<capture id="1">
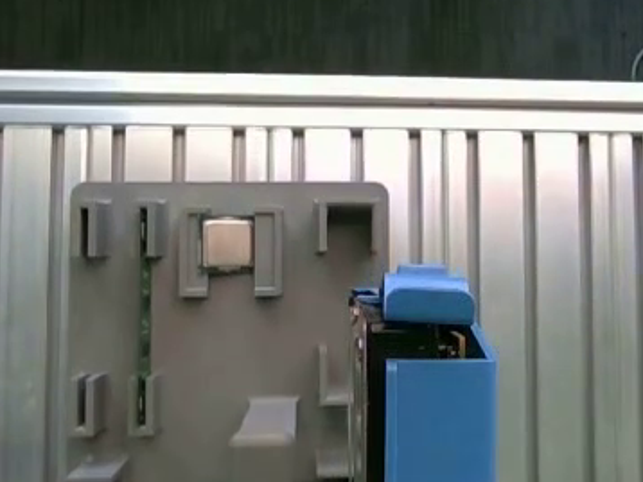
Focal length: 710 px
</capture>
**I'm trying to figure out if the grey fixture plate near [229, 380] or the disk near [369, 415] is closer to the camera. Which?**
That would be the disk.

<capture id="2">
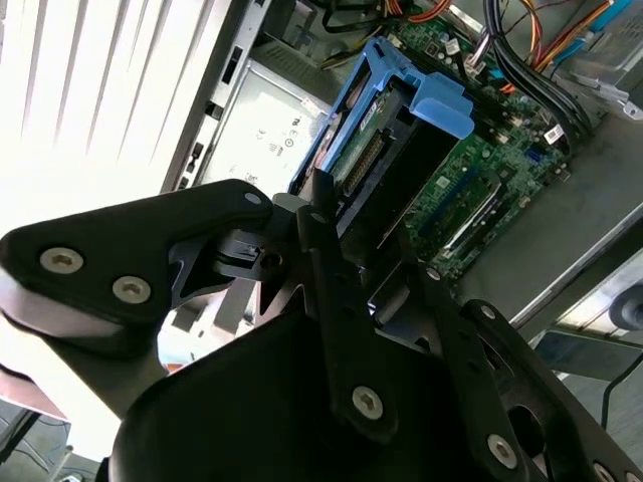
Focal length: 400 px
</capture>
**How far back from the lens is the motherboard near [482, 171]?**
0.439 meters.

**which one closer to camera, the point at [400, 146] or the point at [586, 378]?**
The nearer one is the point at [400, 146].

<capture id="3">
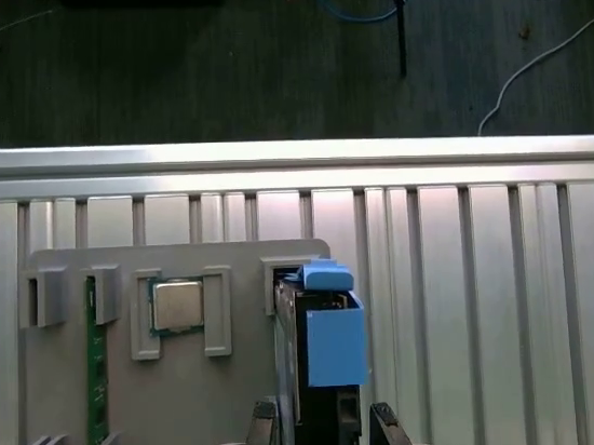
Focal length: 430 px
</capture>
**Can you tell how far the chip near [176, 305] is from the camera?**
The chip near [176, 305] sits about 0.279 meters away.

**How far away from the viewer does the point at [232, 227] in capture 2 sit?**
Estimated at 0.101 meters.

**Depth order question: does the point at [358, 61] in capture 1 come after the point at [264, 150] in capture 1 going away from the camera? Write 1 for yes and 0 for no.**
1

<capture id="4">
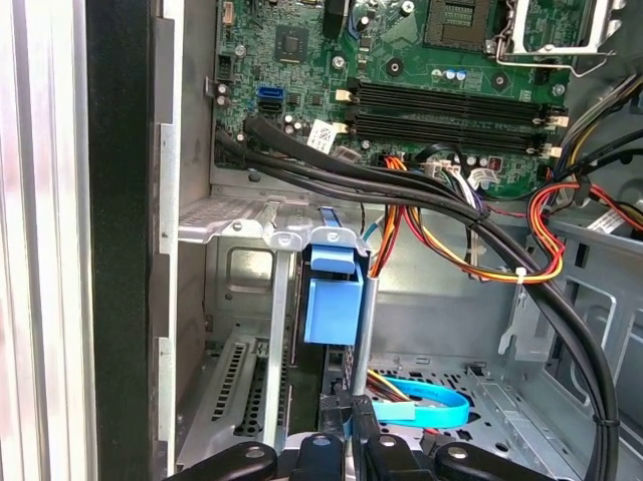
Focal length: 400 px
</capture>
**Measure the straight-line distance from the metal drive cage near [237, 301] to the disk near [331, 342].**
roughly 0.171 meters

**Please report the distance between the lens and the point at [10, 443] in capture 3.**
It's roughly 0.276 meters from the lens.

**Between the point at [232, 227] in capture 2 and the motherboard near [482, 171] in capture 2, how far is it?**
Straight line: 0.401 meters.

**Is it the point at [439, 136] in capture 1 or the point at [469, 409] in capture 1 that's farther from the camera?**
The point at [439, 136] in capture 1.

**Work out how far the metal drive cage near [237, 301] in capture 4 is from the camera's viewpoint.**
Somewhere near 0.316 meters.

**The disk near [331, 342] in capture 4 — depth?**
0.161 meters.

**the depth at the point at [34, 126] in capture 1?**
0.478 meters or so.

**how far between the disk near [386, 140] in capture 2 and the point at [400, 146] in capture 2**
roughly 0.004 meters

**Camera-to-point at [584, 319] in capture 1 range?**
Estimated at 0.477 meters.

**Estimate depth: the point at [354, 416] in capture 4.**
Maybe 0.137 meters.

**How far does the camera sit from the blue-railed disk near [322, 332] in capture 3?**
Depth: 0.145 meters.

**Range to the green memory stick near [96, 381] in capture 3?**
The green memory stick near [96, 381] in capture 3 sits about 0.263 meters away.

